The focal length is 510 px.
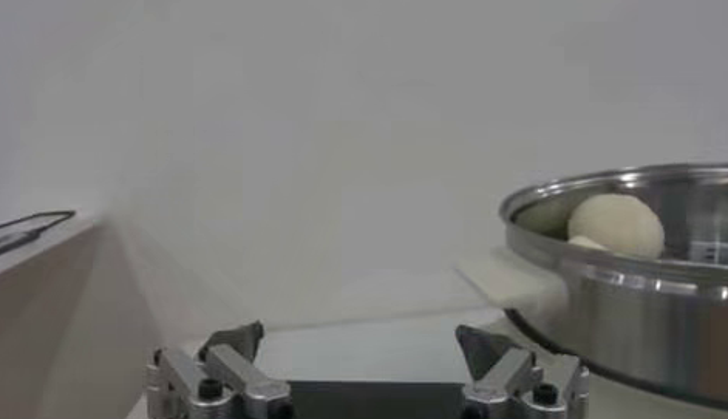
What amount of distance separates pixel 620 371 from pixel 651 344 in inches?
1.02

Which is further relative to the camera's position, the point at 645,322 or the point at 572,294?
the point at 572,294

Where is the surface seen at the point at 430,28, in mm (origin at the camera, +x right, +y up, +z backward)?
(84, 231, -652)

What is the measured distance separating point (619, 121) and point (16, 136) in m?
0.808

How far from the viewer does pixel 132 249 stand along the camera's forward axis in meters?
0.706

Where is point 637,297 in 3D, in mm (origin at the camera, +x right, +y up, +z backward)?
(133, -43, -253)

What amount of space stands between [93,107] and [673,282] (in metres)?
0.681

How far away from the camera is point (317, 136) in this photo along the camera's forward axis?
677mm

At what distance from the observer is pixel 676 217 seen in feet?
1.521

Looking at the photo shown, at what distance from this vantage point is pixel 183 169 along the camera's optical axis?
26.88 inches

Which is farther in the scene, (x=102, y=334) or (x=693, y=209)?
(x=102, y=334)

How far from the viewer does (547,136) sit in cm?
68.1

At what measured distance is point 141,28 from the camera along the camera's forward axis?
644 mm

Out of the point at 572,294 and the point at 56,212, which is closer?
the point at 572,294

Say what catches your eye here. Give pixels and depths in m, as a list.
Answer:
- baozi (617, 226): 0.428 m

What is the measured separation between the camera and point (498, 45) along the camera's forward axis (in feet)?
2.159

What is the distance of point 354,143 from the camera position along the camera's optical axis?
68.0 centimetres
